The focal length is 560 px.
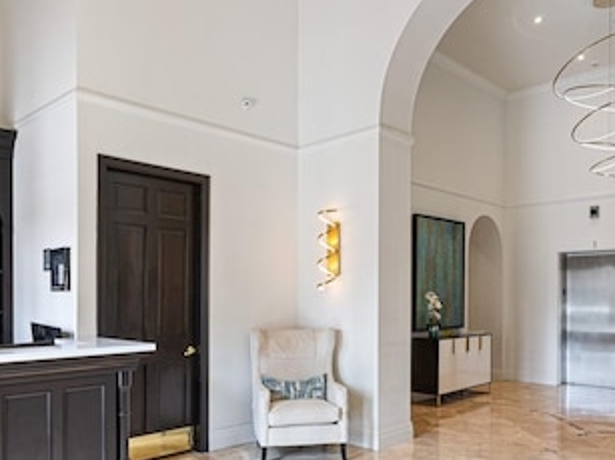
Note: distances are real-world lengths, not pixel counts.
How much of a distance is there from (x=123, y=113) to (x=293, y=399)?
9.43ft

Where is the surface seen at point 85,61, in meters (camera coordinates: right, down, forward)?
(-1.76, -1.31, 4.63)

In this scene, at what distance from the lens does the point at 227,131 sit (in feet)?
18.1

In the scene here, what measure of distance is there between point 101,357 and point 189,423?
5.99ft

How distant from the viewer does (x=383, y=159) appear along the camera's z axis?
5.40 metres

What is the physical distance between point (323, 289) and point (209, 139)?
183cm

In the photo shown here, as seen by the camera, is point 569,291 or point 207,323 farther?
point 569,291

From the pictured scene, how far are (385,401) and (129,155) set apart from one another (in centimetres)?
319

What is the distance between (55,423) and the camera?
131 inches

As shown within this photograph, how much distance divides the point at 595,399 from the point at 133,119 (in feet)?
22.5

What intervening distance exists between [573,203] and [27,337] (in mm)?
7759

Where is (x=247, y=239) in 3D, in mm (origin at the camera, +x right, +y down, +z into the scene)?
(-595, 115, 5576)

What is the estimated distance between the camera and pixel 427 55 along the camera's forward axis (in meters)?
5.73

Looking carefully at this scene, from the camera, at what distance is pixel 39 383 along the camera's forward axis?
3277 mm

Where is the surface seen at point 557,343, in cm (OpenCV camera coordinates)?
(394, 181, 861)

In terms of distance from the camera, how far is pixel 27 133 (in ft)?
17.3

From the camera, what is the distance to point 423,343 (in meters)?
7.35

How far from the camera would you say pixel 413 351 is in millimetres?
7456

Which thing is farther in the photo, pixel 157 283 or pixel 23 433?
pixel 157 283

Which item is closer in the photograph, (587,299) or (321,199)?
(321,199)

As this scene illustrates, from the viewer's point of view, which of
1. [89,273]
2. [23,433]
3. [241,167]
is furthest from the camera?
[241,167]

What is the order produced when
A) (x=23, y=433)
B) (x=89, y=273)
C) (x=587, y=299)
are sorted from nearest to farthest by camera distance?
(x=23, y=433) < (x=89, y=273) < (x=587, y=299)

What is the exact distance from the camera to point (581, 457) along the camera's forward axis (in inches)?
187
